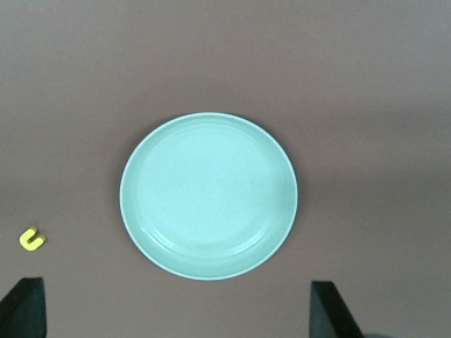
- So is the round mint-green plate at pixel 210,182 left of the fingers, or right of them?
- Right, judging by the image.
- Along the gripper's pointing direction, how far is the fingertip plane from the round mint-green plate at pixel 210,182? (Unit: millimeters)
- 353 millimeters more.
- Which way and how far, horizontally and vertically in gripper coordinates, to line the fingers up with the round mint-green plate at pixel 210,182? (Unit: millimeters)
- Move the gripper 13 millimeters right and 46 millimeters down.
